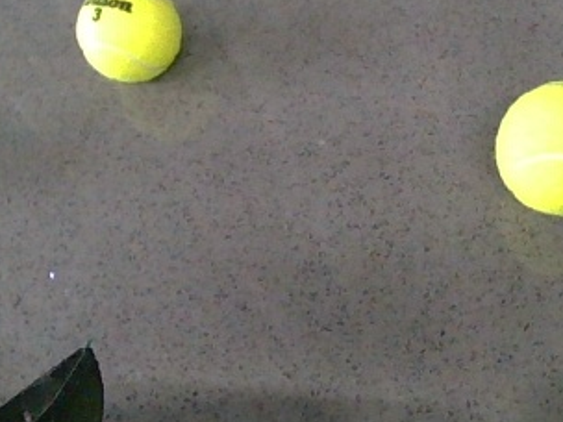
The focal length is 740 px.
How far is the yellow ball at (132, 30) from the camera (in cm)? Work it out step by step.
True span ≈ 6.7 cm
Edge pixels: (76, 30), (180, 30)
Span in the image = 180 - 76 = 104 px
Depth = focal length * true span / span in the image = 740 * 6.7 / 104 = 47.7 cm
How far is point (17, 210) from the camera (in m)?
0.481
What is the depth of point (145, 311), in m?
0.415
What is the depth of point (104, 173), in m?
0.483
